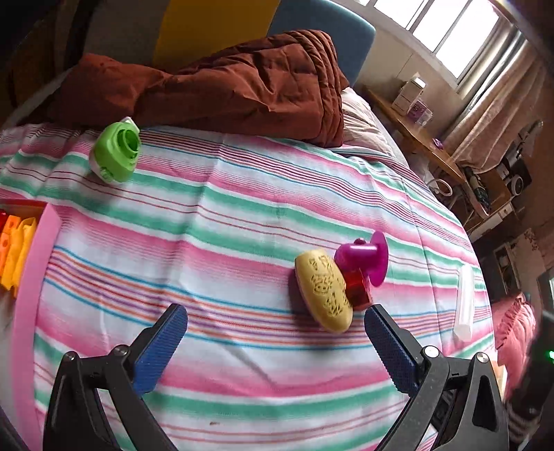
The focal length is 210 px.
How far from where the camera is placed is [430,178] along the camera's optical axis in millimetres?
761

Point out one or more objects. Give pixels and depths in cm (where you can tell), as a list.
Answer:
- pink tray (33, 264)
- brown quilt (222, 83): 20.2 cm
- red block (358, 290): 16.3 cm
- clear plastic tube (464, 304)

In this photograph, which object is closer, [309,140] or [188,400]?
[188,400]

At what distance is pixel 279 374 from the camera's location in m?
0.140

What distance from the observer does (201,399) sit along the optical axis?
11.1 cm

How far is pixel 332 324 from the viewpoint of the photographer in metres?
0.155

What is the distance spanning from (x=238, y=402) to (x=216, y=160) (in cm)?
23.3

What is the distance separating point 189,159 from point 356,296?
218mm

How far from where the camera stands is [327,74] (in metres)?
0.287

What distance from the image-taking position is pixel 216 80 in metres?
0.199

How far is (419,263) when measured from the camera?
0.263 m

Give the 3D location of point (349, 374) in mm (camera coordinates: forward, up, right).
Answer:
(156, -117, 67)

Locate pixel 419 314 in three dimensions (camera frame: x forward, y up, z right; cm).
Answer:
(21.7, -9.3, 18.7)

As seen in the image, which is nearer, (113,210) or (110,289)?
(110,289)

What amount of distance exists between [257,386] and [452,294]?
343 mm

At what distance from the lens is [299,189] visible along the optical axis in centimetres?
24.2

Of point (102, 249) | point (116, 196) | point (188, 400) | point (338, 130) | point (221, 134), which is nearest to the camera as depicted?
point (188, 400)

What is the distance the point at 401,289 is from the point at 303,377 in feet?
0.543
